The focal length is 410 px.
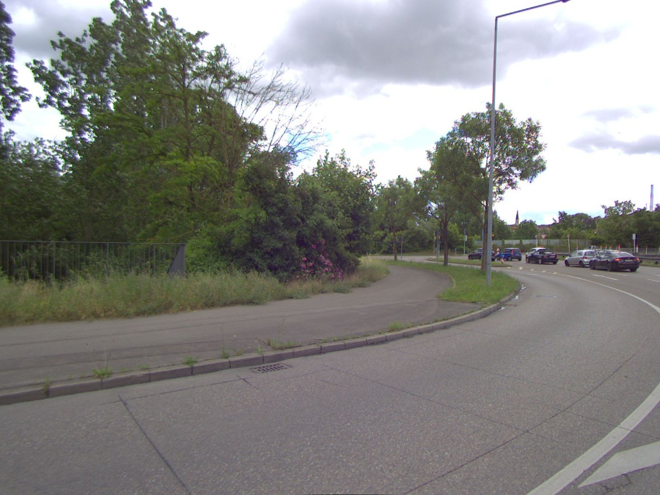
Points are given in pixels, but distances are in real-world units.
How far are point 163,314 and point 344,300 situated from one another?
4598 millimetres

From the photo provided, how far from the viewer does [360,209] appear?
694 inches

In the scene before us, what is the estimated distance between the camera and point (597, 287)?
56.1ft

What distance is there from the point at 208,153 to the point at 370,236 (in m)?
7.92

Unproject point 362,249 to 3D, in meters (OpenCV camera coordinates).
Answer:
(1.50, 0.08, 18.57)

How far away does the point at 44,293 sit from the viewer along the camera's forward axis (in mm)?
8654

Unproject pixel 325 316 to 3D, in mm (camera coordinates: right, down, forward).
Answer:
(-86, 1385, 8455)

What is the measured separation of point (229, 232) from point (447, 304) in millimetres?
7943

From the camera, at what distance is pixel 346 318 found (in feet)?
27.3

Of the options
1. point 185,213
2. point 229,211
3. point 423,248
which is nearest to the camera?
point 229,211

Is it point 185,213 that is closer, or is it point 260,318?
point 260,318

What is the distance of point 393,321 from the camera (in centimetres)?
789

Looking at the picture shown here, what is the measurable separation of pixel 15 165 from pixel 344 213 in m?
32.0

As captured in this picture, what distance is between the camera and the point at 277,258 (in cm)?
1373

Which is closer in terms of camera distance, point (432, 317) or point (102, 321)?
point (102, 321)

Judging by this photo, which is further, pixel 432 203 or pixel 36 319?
pixel 432 203

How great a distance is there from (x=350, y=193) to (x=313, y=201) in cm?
325

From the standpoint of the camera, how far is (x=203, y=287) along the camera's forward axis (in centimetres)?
981

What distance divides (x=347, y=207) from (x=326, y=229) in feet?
4.94

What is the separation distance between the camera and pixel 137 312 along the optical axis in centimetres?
835

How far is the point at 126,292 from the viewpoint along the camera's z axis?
8666 millimetres

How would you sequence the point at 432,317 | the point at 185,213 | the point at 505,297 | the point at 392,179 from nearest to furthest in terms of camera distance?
the point at 432,317 < the point at 505,297 < the point at 185,213 < the point at 392,179

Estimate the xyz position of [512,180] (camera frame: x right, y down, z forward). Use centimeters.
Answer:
(1108, -391, 2414)
